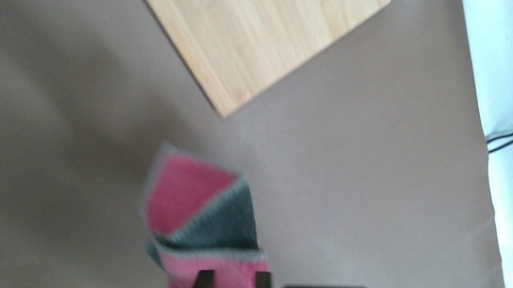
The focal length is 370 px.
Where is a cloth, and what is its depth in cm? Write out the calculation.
Location: (203, 211)
Opposite edges: (166, 273), (262, 250)
Size in the image = √((262 − 166)² + (273 − 250)²) = 99 px
Physical size ≈ 4.7 cm
Distance from the camera = focal length × physical size / size in the image = 370 × 4.7 / 99 = 17.6 cm
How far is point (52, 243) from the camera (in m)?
0.386
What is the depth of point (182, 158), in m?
0.195
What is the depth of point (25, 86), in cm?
31.5
